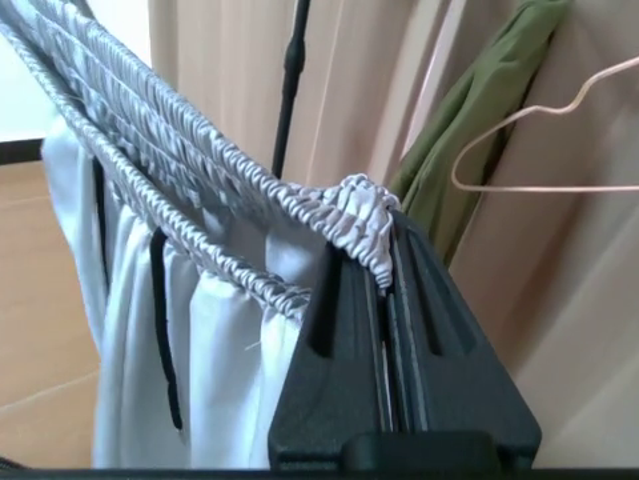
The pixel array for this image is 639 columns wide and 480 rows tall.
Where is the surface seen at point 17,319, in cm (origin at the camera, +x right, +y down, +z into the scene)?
(-82.9, 21.8, 123.5)

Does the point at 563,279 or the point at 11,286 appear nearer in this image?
the point at 563,279

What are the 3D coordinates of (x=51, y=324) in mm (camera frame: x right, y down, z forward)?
(-739, 234, 1234)

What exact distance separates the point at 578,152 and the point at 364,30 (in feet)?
1.336

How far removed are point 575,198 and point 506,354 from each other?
0.316m

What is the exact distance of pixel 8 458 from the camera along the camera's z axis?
981 mm

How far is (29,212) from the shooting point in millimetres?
1553

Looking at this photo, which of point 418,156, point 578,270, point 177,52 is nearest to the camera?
point 418,156

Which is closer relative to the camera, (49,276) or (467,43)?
(467,43)

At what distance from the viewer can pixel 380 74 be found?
0.739m

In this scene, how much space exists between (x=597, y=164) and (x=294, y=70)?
569 millimetres

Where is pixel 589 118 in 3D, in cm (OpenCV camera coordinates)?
(34.8, -15.8, 54.2)

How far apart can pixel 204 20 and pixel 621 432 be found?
1198mm

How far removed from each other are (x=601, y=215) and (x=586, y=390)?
29.2cm

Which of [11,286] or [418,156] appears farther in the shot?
[11,286]

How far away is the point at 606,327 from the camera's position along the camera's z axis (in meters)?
0.611

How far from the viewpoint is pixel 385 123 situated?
2.519ft

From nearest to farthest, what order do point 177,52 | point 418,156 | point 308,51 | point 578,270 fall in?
1. point 418,156
2. point 578,270
3. point 308,51
4. point 177,52

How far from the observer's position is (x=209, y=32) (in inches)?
42.56

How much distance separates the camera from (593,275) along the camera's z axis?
60.3cm

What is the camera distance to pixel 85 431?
1.045 meters

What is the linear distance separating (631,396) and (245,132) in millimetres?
957

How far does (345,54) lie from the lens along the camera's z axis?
799mm
